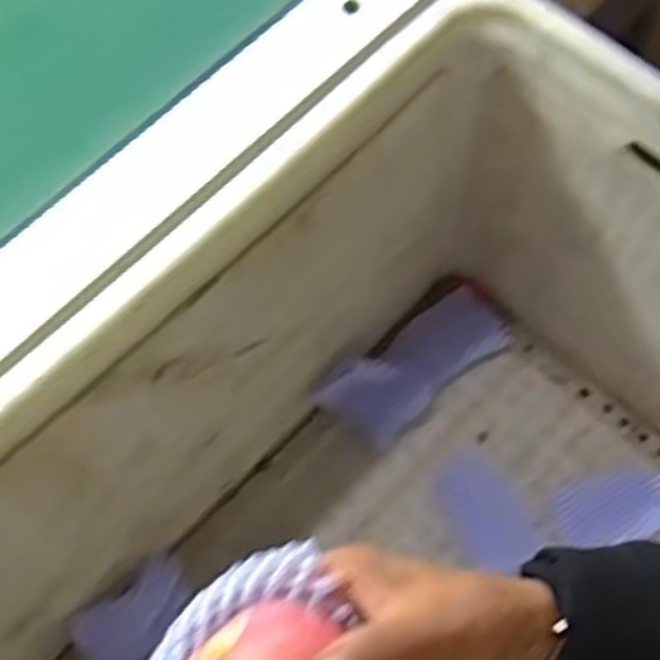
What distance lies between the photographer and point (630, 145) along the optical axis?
0.514 meters

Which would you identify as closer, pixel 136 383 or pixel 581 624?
pixel 581 624

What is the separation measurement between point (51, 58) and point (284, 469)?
521mm

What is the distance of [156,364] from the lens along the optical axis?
480 mm

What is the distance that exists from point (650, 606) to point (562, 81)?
334 mm

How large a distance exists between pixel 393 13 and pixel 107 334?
231 millimetres

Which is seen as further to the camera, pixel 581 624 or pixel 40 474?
pixel 40 474

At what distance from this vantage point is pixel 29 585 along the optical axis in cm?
51.4

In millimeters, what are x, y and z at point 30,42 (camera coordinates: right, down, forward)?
(-290, -272, 944)

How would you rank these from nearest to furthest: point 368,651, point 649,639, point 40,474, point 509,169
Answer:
point 368,651, point 649,639, point 40,474, point 509,169

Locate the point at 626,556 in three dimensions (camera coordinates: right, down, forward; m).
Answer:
(0.113, 0.086, 0.312)

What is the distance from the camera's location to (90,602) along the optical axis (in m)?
0.578

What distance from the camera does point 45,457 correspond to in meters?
0.465

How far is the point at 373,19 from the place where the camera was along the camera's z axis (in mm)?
502

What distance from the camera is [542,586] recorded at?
301 millimetres

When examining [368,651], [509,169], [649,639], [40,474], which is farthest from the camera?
[509,169]

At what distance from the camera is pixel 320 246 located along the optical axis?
557mm

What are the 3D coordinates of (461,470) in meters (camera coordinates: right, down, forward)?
(0.104, 0.112, 0.670)

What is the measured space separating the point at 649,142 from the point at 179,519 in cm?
39.9

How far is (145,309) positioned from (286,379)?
0.199m

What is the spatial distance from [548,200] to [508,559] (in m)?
0.254

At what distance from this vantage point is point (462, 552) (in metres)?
0.628
